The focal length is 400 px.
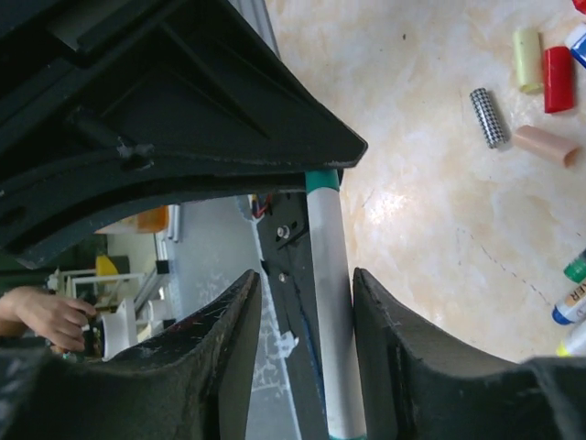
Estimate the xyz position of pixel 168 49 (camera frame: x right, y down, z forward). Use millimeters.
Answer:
(-39, -54, 128)

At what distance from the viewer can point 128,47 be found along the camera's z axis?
0.377 ft

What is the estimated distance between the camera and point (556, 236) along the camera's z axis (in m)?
0.194

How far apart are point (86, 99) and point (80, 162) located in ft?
0.065

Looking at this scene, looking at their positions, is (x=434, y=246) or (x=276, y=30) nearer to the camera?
(x=434, y=246)

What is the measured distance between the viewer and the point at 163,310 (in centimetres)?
83.4

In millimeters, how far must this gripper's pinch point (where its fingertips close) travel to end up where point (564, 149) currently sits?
140

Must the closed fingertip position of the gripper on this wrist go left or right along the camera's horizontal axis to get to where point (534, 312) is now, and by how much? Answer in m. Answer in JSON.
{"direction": "right", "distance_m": 0.125}

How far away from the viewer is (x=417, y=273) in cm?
27.4

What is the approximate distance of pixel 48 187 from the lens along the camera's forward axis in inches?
4.06

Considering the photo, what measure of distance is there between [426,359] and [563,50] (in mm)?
191

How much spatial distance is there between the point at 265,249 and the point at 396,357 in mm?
385

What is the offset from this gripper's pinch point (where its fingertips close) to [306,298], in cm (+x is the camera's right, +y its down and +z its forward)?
(0.8, 5.5, 23.8)

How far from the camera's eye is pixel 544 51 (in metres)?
0.197

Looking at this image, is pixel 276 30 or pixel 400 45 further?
pixel 276 30

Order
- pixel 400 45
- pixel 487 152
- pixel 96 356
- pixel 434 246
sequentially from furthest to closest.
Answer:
1. pixel 96 356
2. pixel 400 45
3. pixel 434 246
4. pixel 487 152

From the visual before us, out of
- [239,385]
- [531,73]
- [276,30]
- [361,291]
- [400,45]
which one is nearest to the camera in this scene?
[239,385]

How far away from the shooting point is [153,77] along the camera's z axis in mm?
130

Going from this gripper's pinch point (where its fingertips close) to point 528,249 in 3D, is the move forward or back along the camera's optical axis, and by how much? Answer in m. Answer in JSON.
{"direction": "forward", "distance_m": 0.057}

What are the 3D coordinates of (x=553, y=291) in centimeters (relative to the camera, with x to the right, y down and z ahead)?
(13.5, 3.7, 19.5)

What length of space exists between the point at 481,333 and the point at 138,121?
21.8cm

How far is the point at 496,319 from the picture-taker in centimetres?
22.3

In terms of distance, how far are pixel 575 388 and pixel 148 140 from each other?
12.0 cm

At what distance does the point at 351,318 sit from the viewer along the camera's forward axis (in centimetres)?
13.7

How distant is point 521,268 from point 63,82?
0.728 feet

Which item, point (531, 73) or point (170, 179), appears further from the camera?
point (531, 73)

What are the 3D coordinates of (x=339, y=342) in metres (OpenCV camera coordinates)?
(0.016, 0.042, 0.134)
